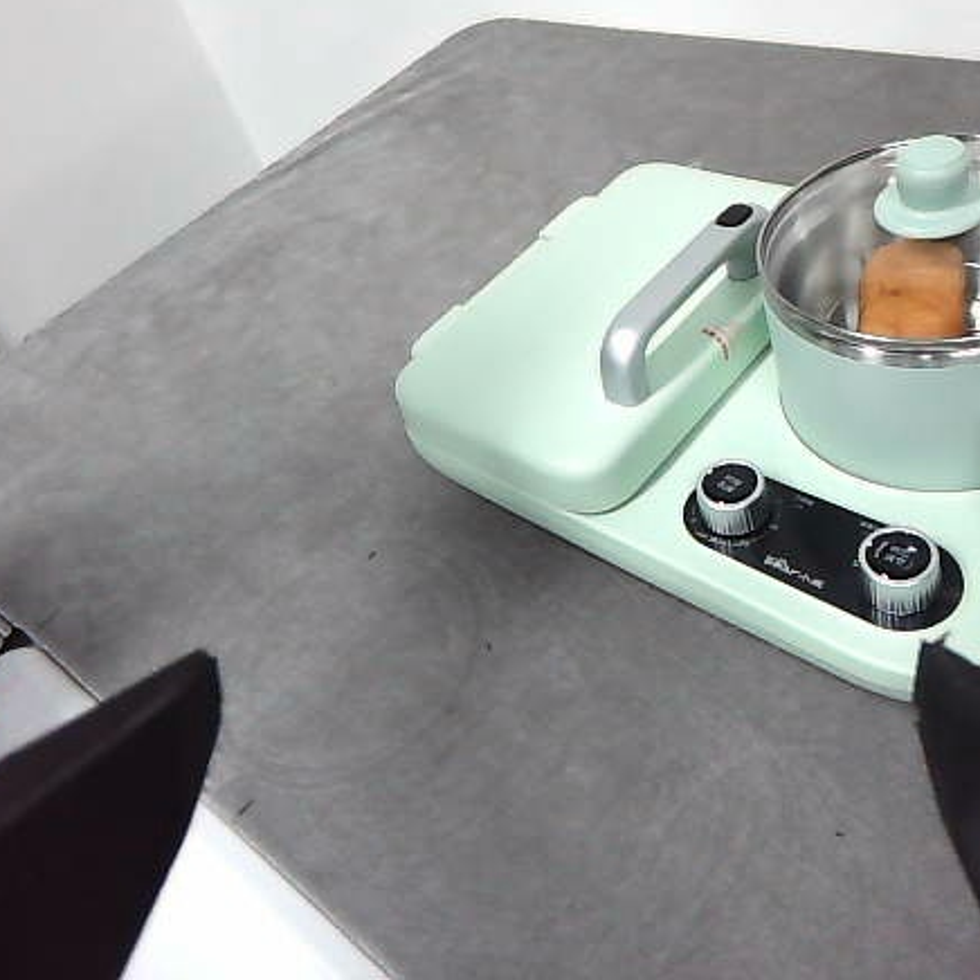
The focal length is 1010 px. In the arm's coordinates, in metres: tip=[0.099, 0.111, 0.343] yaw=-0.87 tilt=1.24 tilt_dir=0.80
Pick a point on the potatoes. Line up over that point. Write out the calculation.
Potatoes: pixel (911, 291)
Spot straight below the gripper: below the picture
Offset right in the picture ≈ 0.106 m
Offset up in the picture ≈ 0.307 m
Picture right, in the arm's axes = (cos(yaw), sin(yaw)) = (cos(-0.87), sin(-0.87)) = (0.645, -0.764)
Picture up, in the arm's axes = (-sin(yaw), cos(yaw)) = (0.764, 0.645)
Move = offset right × picture right + offset up × picture up = 0.106 × (0.645, -0.764) + 0.307 × (0.764, 0.645) = (0.303, 0.117) m
Goal = tip + move = (0.099, 0.111) + (0.303, 0.117) = (0.402, 0.228) m
Length of the move = √(0.303² + 0.117²) = 0.325 m
Lined up already (within 0.02 m)? 0.325 ≥ 0.02, so no
